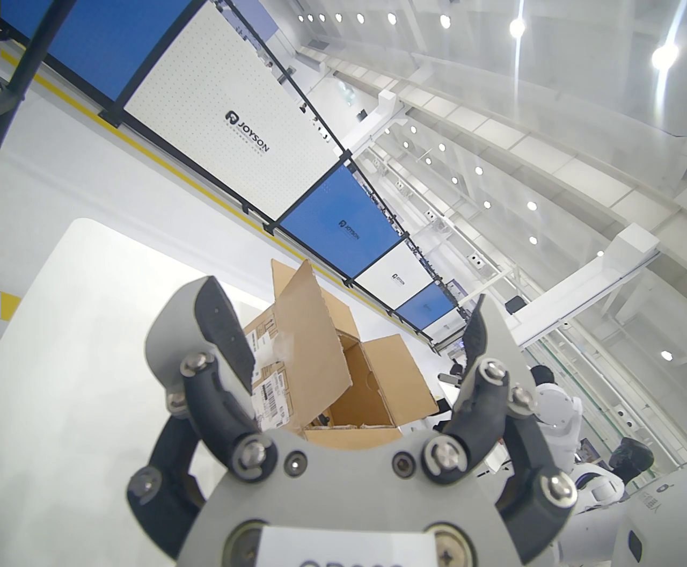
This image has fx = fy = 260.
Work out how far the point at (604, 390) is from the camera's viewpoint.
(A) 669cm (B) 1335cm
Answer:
(A)
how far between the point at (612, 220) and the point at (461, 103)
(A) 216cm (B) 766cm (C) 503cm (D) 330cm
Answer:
(C)
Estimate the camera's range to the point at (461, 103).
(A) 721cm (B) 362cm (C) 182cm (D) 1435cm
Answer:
(A)
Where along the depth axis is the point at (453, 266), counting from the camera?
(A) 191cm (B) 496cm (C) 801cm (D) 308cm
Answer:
(C)
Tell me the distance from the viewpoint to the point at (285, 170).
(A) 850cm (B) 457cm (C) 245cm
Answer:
(C)
